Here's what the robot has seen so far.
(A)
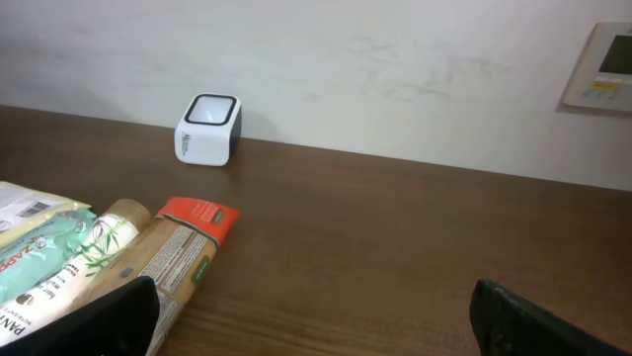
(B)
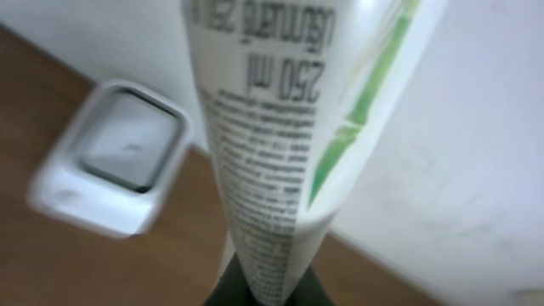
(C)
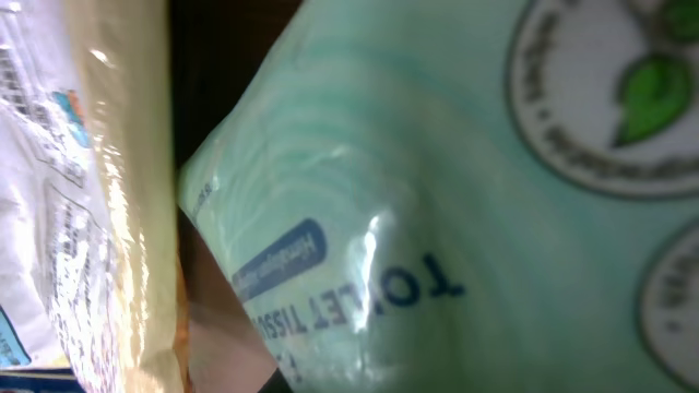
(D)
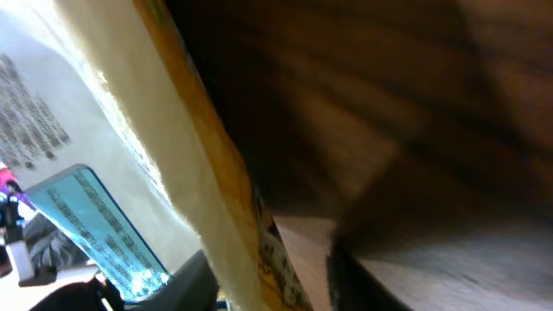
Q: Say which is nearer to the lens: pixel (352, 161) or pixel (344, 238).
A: Pixel (352, 161)
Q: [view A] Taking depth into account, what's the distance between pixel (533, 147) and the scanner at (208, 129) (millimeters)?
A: Approx. 577 mm
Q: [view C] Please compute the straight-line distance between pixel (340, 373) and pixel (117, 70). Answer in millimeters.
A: Approx. 84 mm
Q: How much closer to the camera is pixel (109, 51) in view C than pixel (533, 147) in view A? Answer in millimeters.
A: 500 mm
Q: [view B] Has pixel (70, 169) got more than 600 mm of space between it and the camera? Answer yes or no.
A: No
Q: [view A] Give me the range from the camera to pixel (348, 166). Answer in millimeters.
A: Approx. 581 mm
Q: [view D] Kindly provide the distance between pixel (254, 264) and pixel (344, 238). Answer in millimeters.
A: Approx. 33 mm
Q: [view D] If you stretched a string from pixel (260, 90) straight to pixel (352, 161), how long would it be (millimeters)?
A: Approx. 31 mm
